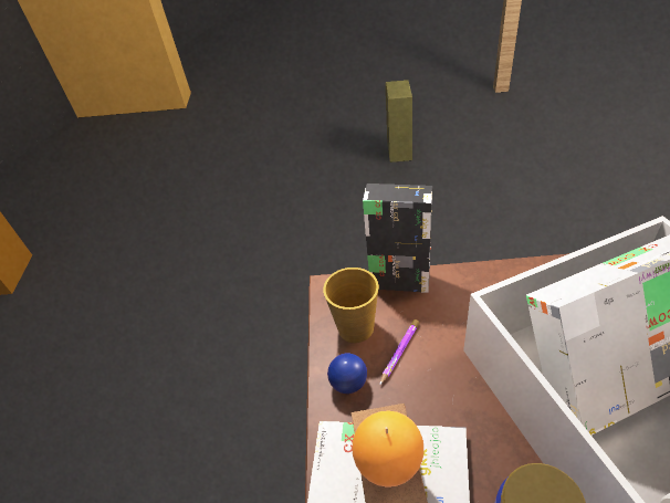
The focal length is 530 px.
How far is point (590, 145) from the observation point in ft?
8.429

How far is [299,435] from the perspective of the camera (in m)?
1.669

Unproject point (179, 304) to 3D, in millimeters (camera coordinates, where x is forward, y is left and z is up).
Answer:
(2113, 603, -208)

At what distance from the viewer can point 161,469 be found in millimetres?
1642

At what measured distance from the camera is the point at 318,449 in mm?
630

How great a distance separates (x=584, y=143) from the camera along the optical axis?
8.488ft

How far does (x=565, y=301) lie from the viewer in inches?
21.80

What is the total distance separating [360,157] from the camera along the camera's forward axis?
105.70 inches

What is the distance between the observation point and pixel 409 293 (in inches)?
31.60

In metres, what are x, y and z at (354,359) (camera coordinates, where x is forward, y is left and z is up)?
(0.673, -0.025, -0.138)

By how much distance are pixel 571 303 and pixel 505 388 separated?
14.5cm

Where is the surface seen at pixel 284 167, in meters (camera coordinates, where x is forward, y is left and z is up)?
(2.688, 0.247, 0.417)

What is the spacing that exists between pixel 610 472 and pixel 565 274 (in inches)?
10.83

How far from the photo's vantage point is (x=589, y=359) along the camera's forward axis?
56.6 cm
